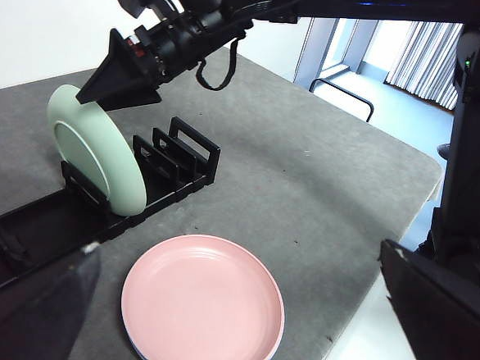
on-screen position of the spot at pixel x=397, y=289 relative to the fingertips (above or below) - below
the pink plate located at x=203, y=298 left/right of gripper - left
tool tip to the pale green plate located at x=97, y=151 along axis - 31 cm
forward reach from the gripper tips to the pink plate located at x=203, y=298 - 30 cm
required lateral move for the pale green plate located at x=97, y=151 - left
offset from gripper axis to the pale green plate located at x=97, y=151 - left: 17 cm; down: 7 cm
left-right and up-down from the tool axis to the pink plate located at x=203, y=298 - left: 5 cm; down: 27 cm
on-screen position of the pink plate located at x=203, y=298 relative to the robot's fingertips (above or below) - below
